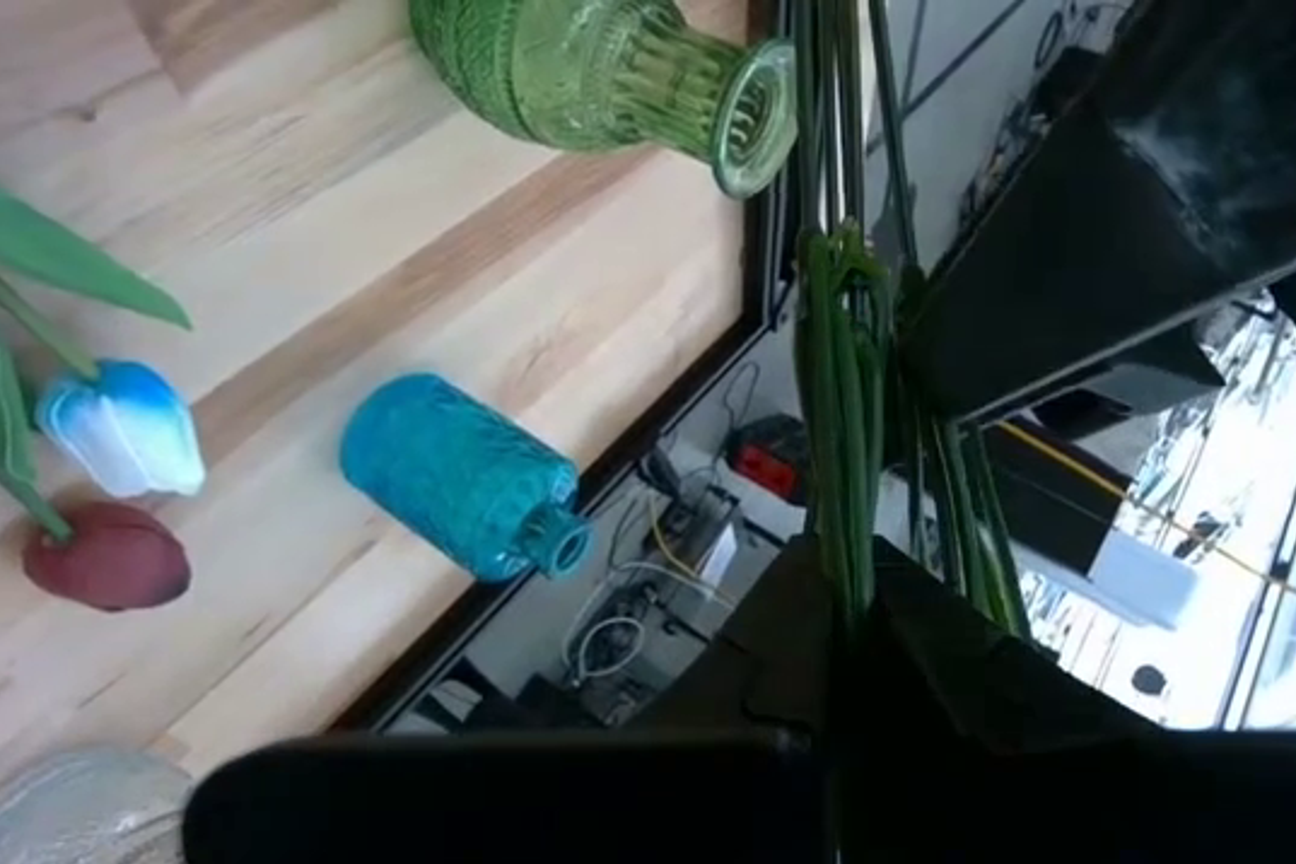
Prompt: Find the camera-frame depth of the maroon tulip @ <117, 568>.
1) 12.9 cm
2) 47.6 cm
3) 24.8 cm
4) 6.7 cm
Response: 3)

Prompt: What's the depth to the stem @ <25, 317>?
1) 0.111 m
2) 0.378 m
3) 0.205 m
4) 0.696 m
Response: 3)

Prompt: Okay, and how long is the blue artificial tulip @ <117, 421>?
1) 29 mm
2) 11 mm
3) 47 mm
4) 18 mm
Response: 3)

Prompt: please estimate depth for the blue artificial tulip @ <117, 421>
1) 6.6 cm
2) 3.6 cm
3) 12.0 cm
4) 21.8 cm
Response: 4)

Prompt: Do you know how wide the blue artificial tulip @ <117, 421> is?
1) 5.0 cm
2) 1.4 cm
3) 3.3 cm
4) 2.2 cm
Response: 3)

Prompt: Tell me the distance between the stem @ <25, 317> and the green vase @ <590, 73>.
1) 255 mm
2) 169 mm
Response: 2)

